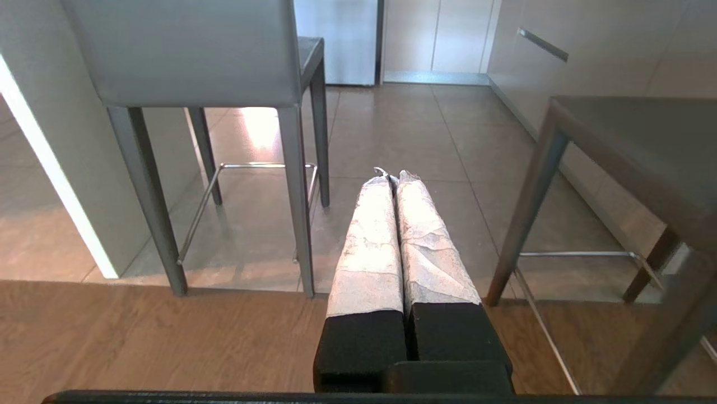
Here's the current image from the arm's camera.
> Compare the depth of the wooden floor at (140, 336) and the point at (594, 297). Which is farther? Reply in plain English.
Between the wooden floor at (140, 336) and the point at (594, 297), the more distant from the lens is the point at (594, 297).
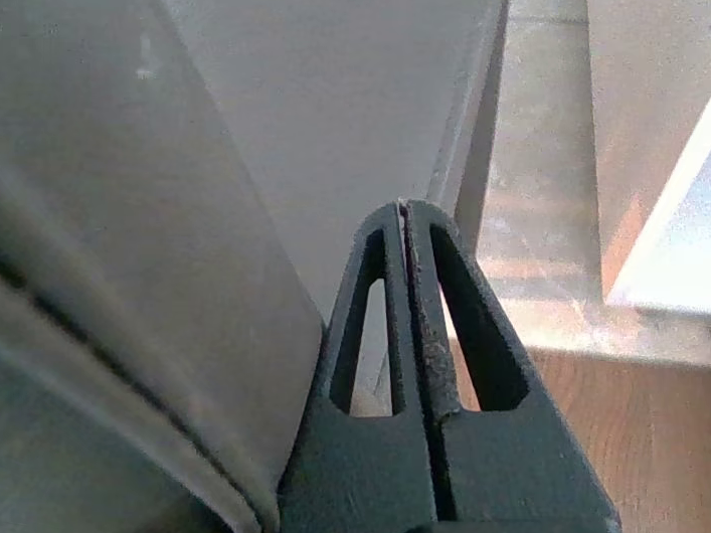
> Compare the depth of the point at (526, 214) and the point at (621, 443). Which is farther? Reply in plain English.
Between the point at (526, 214) and the point at (621, 443), the more distant from the lens is the point at (526, 214).
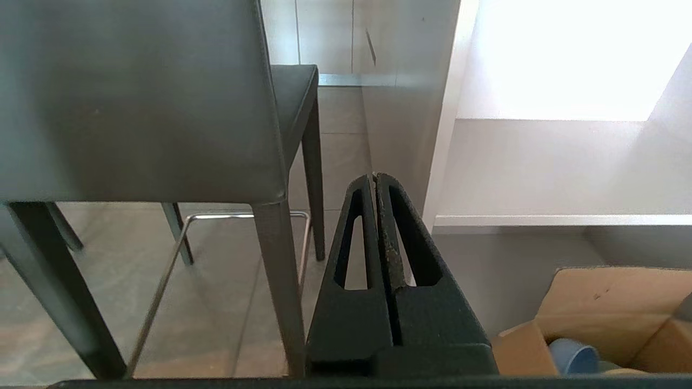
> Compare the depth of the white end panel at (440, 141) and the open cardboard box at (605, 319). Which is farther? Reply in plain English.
Between the white end panel at (440, 141) and the open cardboard box at (605, 319), the more distant from the lens is the open cardboard box.
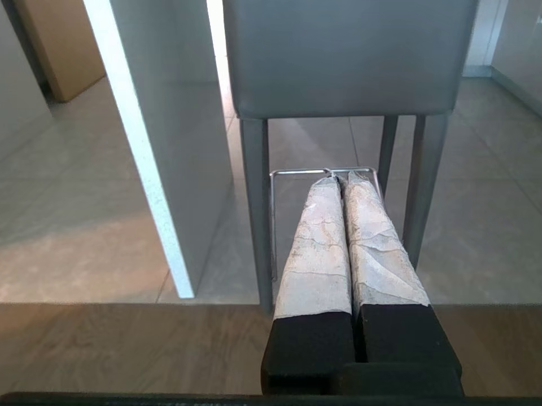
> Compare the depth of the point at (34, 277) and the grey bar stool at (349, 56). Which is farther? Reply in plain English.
Between the point at (34, 277) and the grey bar stool at (349, 56), the more distant from the lens is the point at (34, 277).
